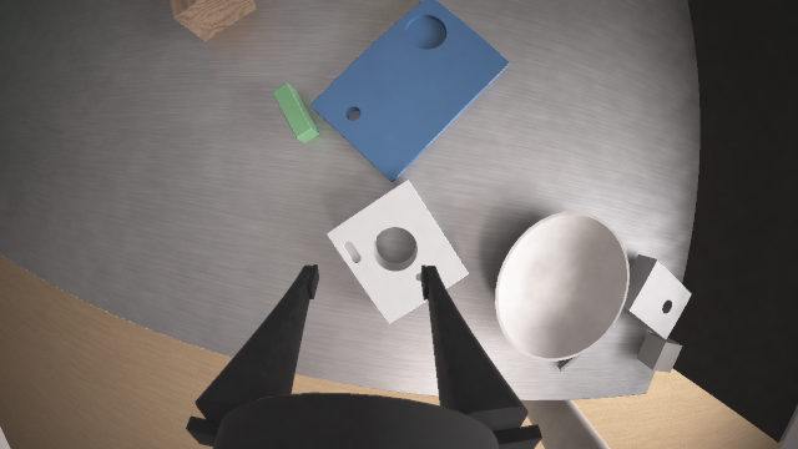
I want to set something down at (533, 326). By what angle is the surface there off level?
Approx. 38°.
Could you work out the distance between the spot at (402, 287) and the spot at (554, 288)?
Approx. 157 millimetres.
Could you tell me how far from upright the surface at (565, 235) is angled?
Approx. 53°.
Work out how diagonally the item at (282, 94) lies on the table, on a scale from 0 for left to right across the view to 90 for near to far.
Approx. 60°.
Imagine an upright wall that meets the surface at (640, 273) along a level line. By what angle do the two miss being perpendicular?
Approx. 89°.
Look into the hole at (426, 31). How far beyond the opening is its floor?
Approx. 7 millimetres.
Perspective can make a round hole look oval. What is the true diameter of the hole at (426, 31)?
Approx. 39 millimetres.
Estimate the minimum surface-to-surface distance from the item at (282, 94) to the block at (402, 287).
Approx. 83 millimetres.
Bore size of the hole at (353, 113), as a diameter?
Approx. 13 millimetres.
